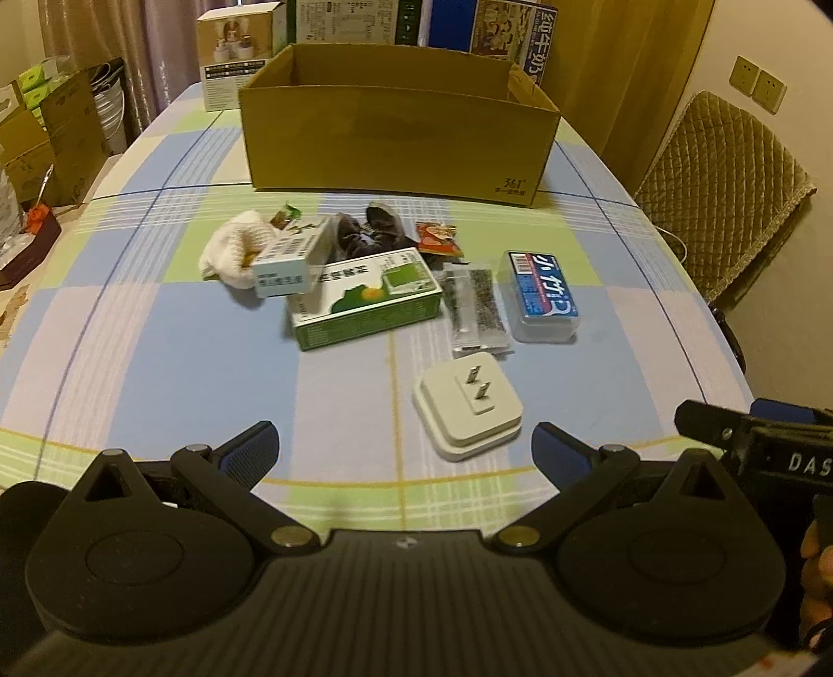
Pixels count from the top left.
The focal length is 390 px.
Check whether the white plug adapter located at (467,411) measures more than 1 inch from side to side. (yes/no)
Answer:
yes
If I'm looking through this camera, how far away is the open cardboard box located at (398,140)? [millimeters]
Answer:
approx. 372 millimeters
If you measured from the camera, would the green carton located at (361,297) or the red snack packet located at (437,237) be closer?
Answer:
the green carton
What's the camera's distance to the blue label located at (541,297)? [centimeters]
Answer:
approx. 31 centimeters
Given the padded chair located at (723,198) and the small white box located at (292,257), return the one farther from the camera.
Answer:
the padded chair
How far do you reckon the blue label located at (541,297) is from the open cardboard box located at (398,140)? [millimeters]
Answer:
approx. 219 millimeters
